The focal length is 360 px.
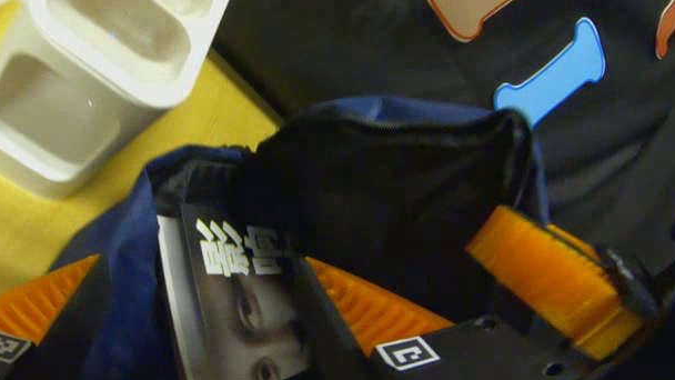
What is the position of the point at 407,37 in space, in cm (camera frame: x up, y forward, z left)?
(23.3, 46.2, -11.5)

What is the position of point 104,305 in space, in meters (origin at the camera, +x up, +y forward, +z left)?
(-0.051, 0.099, 0.074)

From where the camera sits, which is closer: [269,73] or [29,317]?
[29,317]

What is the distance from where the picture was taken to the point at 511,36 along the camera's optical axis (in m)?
0.480

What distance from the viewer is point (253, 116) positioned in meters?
0.520

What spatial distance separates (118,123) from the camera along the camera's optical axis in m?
0.142

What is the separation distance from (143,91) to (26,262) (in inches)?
5.37

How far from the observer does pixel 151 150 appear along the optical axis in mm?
290

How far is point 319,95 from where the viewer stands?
0.537 m

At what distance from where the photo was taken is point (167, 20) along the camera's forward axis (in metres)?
0.166

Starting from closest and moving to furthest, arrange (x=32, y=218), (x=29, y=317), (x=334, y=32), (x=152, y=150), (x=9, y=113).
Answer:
1. (x=29, y=317)
2. (x=9, y=113)
3. (x=32, y=218)
4. (x=152, y=150)
5. (x=334, y=32)

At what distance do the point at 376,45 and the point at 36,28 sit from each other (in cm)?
44.8

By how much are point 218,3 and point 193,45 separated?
6.5 cm

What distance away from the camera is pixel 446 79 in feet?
1.750

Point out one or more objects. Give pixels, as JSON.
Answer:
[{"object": "book", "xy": [239, 312]}, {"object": "navy schoolbag", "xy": [132, 328]}]

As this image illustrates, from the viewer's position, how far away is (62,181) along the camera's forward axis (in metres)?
0.163

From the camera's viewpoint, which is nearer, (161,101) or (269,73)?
(161,101)

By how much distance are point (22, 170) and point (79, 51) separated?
10.1cm
